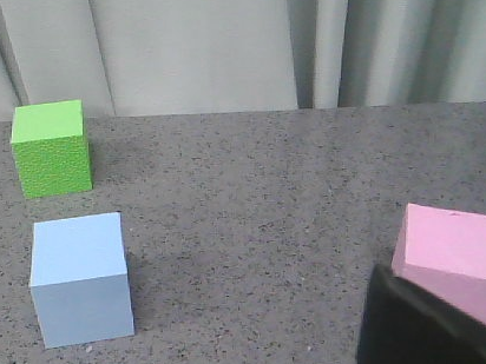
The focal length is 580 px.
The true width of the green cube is 2.4 inches.
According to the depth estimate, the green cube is 19.0 inches from the camera.
